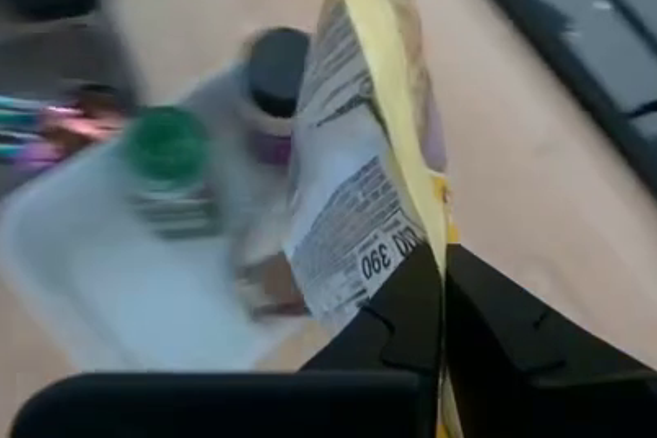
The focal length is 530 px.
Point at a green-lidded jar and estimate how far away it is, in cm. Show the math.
Pixel: (165, 147)
Opposite edges: (131, 178), (210, 167)
Apparent size = √((210 - 131)² + (178 - 167)²) = 80 px
Actual size ≈ 3.6 cm
Depth = focal length · actual size / apparent size = 530 · 3.6 / 80 = 23.9 cm
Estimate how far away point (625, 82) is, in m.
1.605
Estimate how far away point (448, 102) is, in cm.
42.3
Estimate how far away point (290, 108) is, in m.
0.277
